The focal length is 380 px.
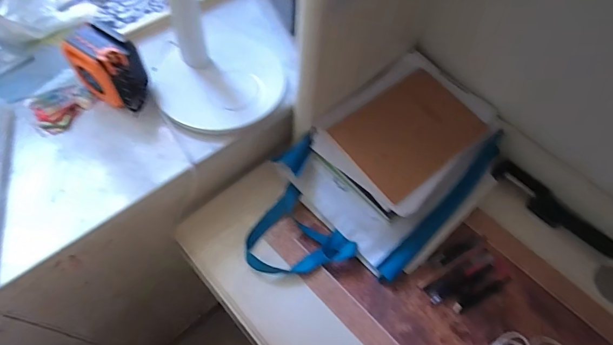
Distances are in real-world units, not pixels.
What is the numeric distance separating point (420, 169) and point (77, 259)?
1.933ft

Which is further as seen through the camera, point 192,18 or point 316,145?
point 316,145

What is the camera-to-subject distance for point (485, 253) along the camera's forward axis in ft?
2.223

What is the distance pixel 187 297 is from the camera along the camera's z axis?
1.229 metres

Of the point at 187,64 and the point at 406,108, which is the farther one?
the point at 406,108

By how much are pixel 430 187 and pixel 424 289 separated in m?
0.173

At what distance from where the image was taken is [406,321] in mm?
619

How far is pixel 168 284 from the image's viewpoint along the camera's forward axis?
1.212 metres

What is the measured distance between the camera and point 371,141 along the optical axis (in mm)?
715

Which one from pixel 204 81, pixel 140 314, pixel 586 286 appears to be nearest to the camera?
pixel 204 81

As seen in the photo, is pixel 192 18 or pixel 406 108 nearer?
pixel 192 18

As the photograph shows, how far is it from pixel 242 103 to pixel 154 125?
14.3 cm

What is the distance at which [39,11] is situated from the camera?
2.269 feet

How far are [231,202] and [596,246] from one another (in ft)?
2.197

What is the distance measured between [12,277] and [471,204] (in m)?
0.708

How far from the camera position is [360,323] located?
614mm

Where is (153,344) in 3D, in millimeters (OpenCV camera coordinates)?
(-481, 540, 1195)

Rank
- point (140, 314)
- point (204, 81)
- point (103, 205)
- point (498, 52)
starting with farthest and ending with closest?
1. point (140, 314)
2. point (498, 52)
3. point (204, 81)
4. point (103, 205)

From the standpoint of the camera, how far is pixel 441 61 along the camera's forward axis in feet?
2.999

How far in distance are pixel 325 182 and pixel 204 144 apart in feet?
0.735

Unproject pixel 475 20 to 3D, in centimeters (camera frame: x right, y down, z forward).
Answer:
(37.2, -33.3, 83.4)

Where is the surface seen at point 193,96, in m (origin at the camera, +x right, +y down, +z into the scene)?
(-0.185, -0.125, 0.623)

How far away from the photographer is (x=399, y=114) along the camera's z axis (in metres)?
0.741
